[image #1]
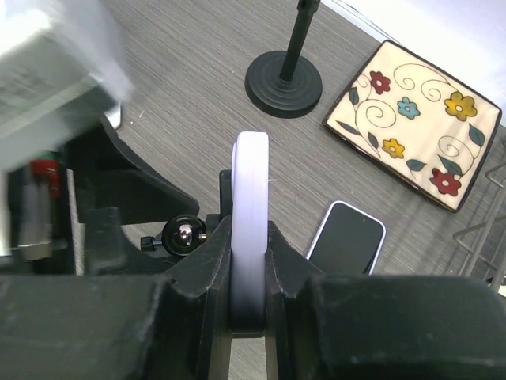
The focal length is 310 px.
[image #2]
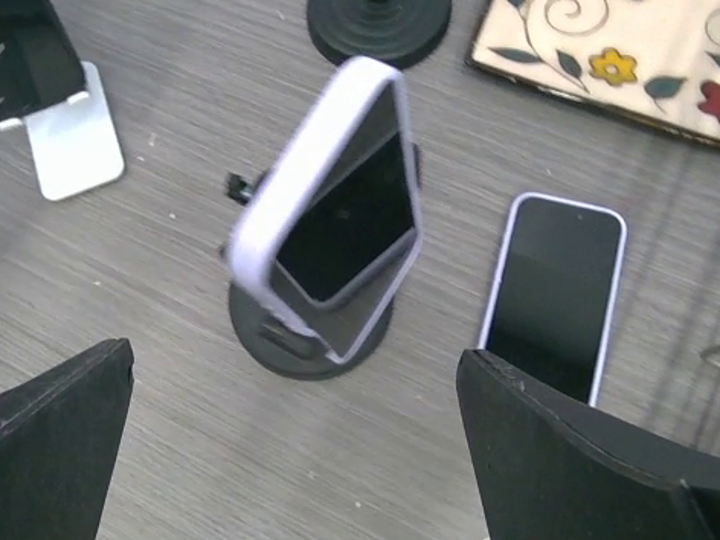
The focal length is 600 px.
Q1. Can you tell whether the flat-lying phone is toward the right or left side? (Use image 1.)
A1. right

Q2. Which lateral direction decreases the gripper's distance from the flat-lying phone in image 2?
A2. right

